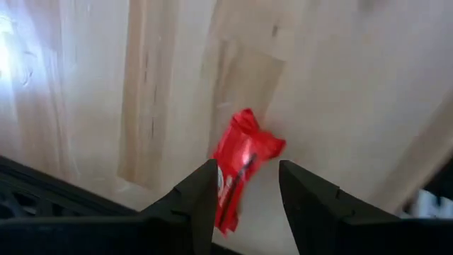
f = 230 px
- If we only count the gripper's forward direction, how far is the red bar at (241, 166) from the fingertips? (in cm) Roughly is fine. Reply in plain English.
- 2 centimetres more.
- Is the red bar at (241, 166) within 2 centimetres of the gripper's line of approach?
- yes
